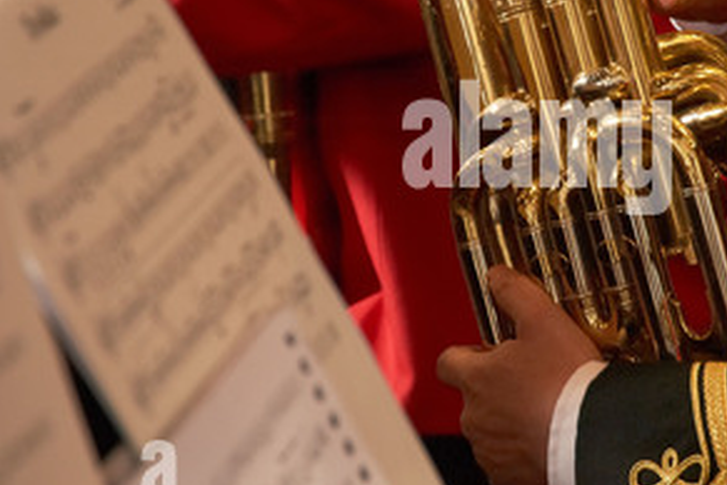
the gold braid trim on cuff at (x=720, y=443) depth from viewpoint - 166 cm
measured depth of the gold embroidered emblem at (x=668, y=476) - 167 cm
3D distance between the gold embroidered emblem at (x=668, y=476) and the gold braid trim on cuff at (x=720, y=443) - 4 cm
